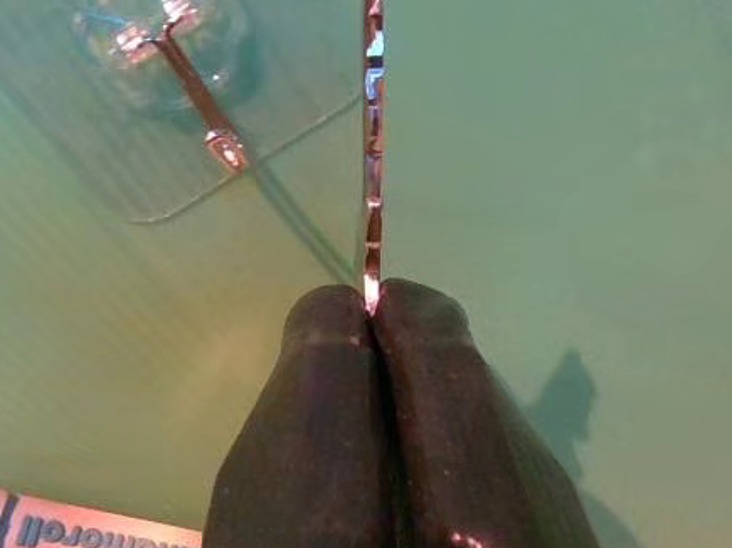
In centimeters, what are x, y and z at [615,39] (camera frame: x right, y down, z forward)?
(4.4, -4.2, 12.5)

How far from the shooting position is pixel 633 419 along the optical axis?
0.188 metres

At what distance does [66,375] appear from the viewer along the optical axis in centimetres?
13.7

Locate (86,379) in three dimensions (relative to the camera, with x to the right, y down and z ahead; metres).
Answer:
(-0.058, 0.022, 0.139)

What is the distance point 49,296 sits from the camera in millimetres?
127

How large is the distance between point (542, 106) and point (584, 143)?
13 mm

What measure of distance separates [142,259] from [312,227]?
0.033m

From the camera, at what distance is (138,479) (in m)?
0.156

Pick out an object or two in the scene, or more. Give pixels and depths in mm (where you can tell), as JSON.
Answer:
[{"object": "green wall", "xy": [611, 155], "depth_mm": 139}, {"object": "single key", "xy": [369, 142]}, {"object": "metal hook", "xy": [194, 96], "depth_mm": 112}, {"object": "strap tag", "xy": [59, 535], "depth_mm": 138}]

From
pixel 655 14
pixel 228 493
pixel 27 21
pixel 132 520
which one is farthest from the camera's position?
pixel 132 520

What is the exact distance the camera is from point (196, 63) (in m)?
0.110

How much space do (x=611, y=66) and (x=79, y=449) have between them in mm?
134

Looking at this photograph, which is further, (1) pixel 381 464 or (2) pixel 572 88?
(2) pixel 572 88

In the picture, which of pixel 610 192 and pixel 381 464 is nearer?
pixel 381 464

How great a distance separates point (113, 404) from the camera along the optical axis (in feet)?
0.471

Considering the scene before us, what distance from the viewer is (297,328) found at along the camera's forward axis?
0.298 ft

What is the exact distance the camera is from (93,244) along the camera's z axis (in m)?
0.123

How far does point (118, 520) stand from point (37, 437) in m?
0.025
